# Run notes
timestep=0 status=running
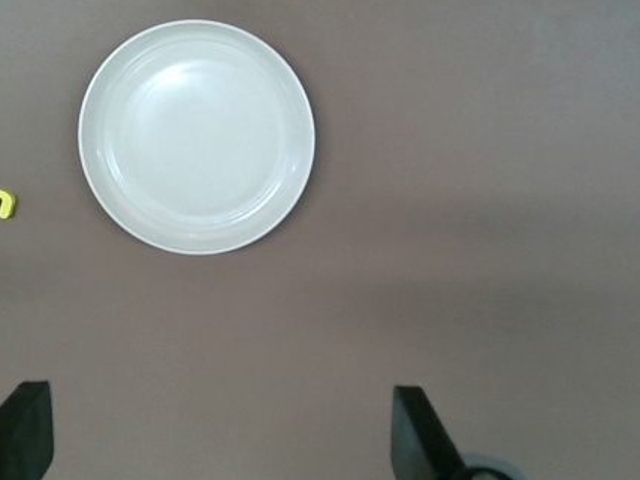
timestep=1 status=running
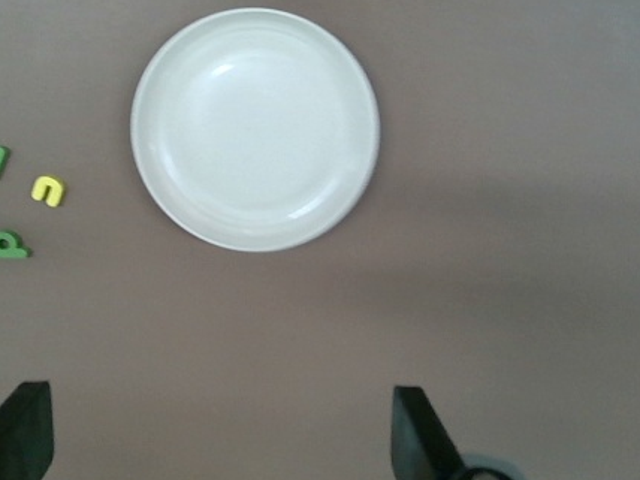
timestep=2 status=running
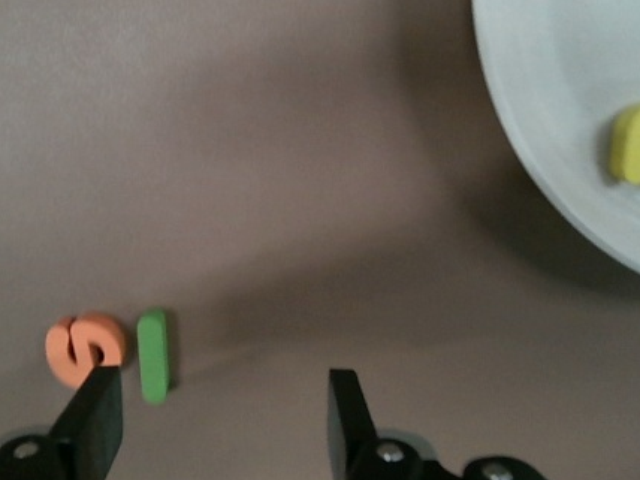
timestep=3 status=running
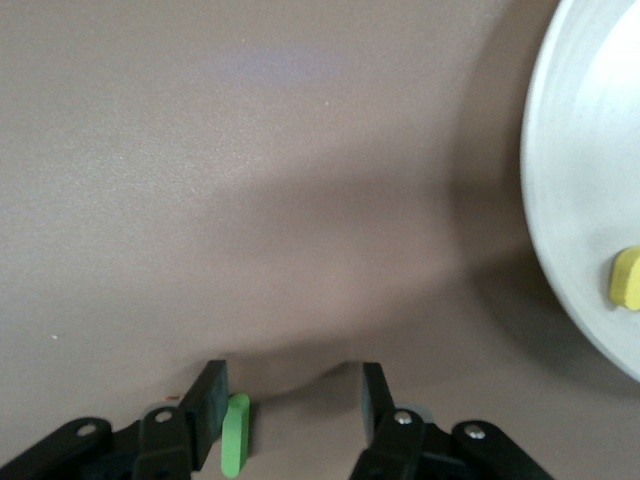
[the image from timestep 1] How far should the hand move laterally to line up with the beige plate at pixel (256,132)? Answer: Right 6 millimeters
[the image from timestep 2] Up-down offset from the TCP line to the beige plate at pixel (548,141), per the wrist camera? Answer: Up 72 millimeters
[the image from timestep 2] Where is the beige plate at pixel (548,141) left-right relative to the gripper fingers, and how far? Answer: Right 92 millimeters
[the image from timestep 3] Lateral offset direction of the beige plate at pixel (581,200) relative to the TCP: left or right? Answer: Right
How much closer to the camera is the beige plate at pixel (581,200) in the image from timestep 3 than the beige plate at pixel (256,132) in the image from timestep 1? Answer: 343 millimeters
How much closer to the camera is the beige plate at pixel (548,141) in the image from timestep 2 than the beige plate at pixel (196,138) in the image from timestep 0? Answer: 342 millimeters
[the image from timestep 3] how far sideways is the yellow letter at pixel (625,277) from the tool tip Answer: Right 126 millimeters
